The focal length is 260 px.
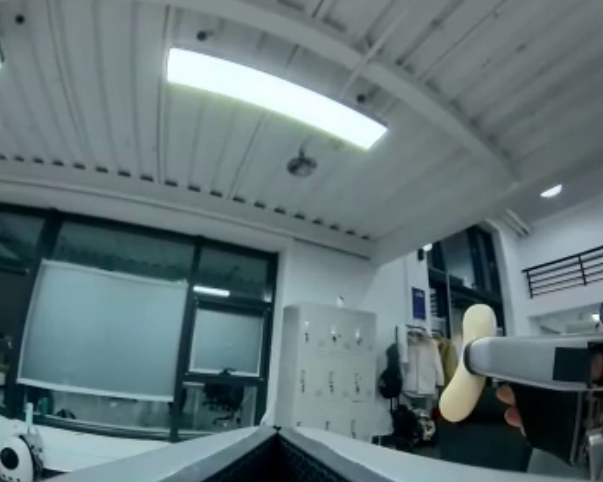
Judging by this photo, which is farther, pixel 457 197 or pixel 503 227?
pixel 503 227

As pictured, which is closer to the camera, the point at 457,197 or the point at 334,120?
the point at 334,120

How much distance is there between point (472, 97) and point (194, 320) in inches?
116.29

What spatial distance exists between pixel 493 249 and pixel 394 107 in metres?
6.38

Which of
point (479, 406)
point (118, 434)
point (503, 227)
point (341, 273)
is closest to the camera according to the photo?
point (479, 406)

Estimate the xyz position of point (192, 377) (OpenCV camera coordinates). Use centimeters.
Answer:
(-107.3, 132.4, 218.1)

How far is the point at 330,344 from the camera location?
2.19m

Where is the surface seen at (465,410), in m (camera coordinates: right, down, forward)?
(0.123, 0.115, 0.148)

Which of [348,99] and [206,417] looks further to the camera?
[206,417]

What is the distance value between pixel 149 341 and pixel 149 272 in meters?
0.73

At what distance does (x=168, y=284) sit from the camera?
2.46 meters

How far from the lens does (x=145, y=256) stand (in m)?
2.48

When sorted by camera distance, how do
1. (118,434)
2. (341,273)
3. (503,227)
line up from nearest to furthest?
(118,434), (341,273), (503,227)

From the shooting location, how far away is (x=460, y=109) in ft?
5.32

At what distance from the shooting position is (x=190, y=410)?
81.09 inches

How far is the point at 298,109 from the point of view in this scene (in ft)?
4.40

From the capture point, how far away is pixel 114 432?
1.63 m

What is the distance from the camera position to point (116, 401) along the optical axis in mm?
1785

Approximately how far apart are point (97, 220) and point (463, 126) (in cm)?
334.2

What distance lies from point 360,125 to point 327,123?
0.580 ft

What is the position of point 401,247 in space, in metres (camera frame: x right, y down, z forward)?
(1.172, 0.056, 3.015)

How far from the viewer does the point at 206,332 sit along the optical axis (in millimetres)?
2435

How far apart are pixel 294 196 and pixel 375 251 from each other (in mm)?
1359
